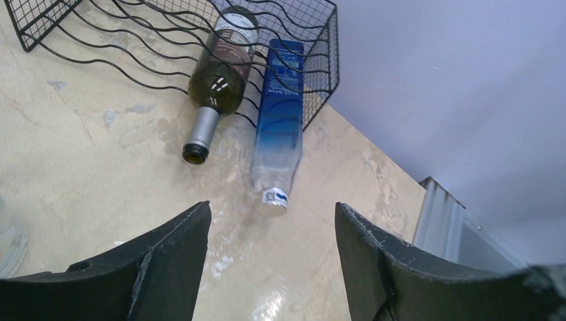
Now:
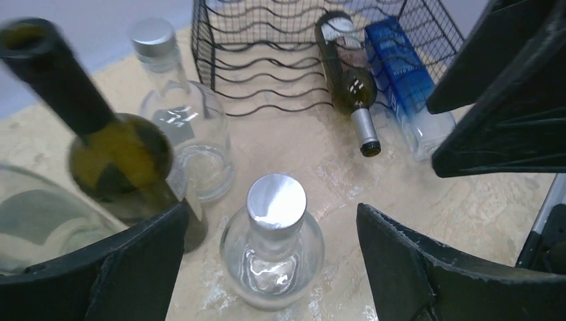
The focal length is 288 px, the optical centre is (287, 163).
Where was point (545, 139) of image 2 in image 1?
moved
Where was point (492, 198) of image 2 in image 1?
hidden
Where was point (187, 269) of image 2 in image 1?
out of view
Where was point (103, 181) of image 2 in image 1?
out of view
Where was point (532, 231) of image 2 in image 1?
hidden
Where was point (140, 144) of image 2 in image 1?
out of view
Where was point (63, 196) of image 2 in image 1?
out of view
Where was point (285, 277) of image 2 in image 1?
out of view
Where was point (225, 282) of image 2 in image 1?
out of view
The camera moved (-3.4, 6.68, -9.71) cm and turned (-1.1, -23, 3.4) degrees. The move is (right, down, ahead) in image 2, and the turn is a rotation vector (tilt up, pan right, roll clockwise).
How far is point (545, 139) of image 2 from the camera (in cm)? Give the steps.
Match in image 1: it moved, so can't triangulate
Depth ≈ 12.2 cm
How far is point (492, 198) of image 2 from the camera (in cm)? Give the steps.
Match in image 1: hidden, so can't triangulate
Depth ≈ 44.1 cm
